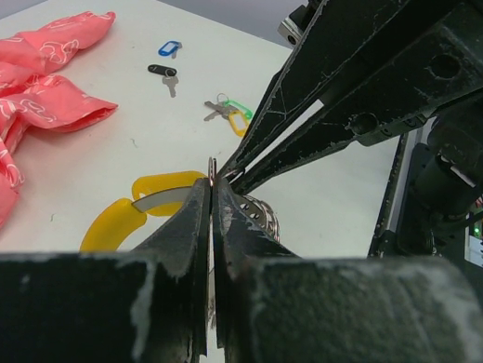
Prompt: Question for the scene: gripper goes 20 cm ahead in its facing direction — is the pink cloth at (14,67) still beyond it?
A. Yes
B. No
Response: A

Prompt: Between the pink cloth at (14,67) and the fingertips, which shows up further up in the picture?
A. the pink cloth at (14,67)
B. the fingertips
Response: A

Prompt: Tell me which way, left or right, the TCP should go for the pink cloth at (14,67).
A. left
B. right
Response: A

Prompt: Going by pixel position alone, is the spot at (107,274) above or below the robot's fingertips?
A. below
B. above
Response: A

